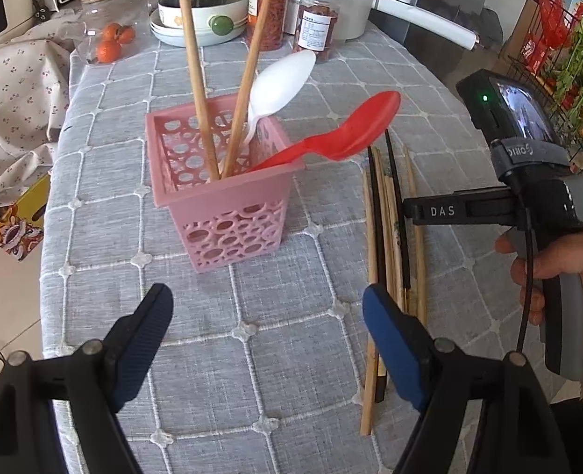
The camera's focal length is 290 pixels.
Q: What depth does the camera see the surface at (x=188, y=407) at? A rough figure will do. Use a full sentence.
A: Looking through the camera, the surface at (x=188, y=407) is about 16 cm away.
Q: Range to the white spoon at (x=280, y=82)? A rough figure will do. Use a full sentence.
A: The distance between the lens and the white spoon at (x=280, y=82) is 14 cm.
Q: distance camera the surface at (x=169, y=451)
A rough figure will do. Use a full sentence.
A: The camera sees the surface at (x=169, y=451) at a depth of 14 cm.
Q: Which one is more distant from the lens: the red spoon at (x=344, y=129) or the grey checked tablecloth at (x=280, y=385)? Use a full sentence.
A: Looking at the red spoon at (x=344, y=129) and the grey checked tablecloth at (x=280, y=385), the one further back is the grey checked tablecloth.
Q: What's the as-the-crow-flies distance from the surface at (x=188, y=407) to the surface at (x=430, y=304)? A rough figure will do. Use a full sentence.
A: Between the surface at (x=188, y=407) and the surface at (x=430, y=304), the distance is 20 cm.
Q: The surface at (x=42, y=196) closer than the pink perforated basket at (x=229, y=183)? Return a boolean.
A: False
